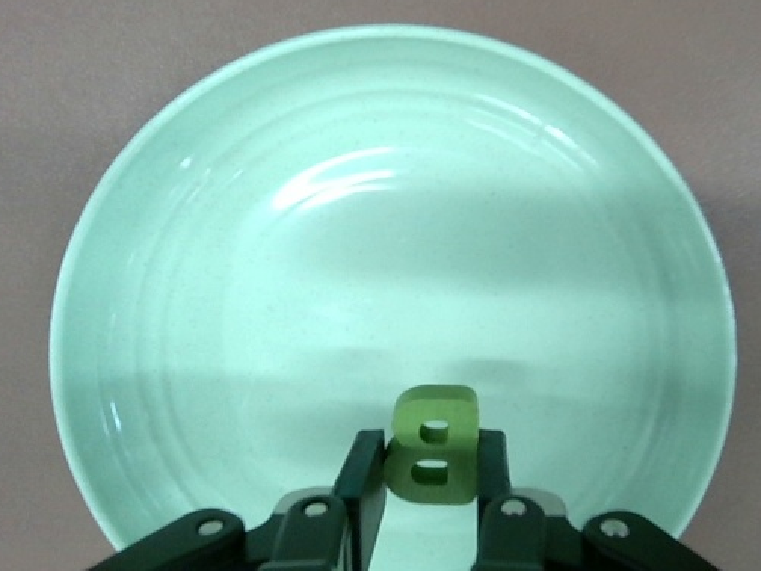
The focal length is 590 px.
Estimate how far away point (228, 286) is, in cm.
18.4
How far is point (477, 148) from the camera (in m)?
0.181
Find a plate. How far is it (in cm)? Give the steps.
Position in the image: (367, 213)
Opposite edges: (56, 291), (723, 275)
Size in the image = sqrt((723 - 56)^2 + (291 - 275)^2) = 667 px
Physical size: about 18.9 cm
Distance = focal length * physical size / size in the image = 590 * 18.9 / 667 = 16.7 cm
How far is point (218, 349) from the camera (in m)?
0.187
